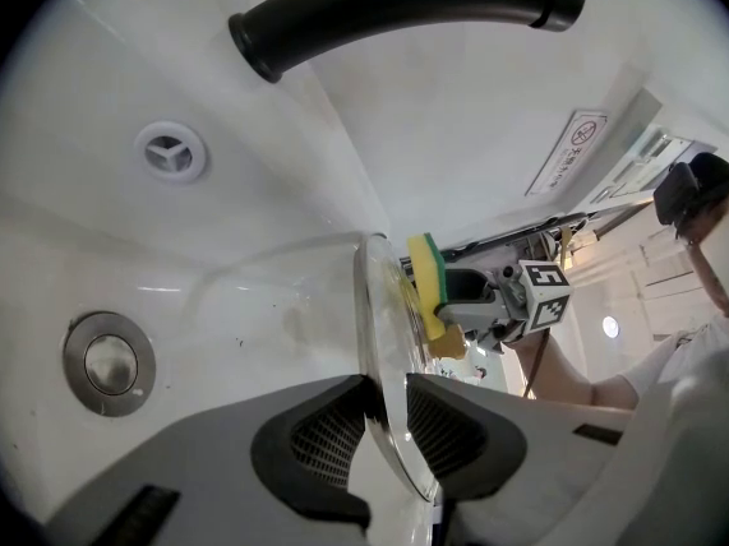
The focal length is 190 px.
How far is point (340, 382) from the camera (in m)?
0.09
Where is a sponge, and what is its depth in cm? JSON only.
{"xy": [427, 259], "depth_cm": 20.6}
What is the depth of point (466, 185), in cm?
33.3
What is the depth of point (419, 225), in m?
0.43
